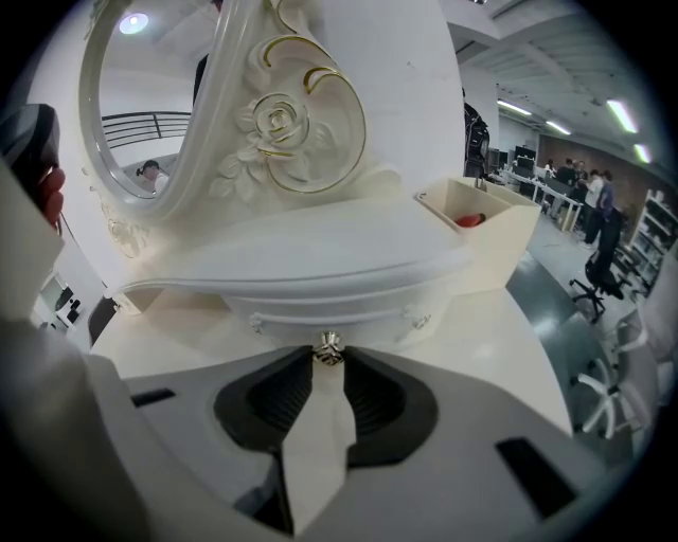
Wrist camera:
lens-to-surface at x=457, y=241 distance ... 8.3 centimetres.
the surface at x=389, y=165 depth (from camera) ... 15.3 centimetres.
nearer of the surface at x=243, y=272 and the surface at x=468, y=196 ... The surface at x=243, y=272.
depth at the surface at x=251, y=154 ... 14.8 centimetres.
